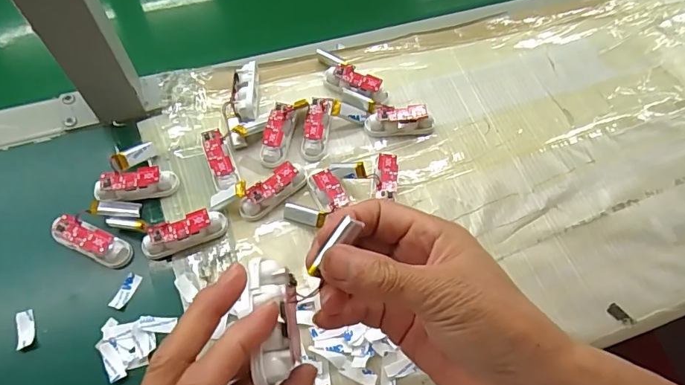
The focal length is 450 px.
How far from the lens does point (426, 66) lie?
44.3 cm

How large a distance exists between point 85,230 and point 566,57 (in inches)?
18.32

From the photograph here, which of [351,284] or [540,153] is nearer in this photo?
[351,284]

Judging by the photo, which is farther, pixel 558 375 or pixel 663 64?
pixel 663 64

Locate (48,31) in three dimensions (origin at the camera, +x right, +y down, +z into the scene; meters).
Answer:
(-0.199, -0.109, 0.305)

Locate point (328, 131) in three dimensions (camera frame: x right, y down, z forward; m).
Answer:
(-0.012, -0.054, 0.398)

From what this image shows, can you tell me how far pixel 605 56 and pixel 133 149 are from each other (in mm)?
463

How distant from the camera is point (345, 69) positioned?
411mm

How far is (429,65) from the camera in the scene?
44.4 cm

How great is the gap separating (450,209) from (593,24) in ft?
0.92

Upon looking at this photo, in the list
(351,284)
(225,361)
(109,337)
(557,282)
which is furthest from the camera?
(557,282)

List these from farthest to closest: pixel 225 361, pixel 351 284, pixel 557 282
pixel 557 282, pixel 351 284, pixel 225 361

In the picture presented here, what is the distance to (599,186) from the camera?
391mm

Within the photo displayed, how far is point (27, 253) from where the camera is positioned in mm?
340

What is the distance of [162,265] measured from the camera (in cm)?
34.0

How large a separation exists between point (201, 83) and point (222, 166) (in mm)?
102

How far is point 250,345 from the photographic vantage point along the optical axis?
19.5 centimetres

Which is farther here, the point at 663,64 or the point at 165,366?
the point at 663,64

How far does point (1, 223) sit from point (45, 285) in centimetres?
7.0

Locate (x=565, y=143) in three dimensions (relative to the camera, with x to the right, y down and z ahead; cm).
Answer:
(20.4, -4.5, 41.2)

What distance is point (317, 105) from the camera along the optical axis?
393 mm

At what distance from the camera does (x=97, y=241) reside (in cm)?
32.6

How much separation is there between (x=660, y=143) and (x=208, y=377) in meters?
0.44
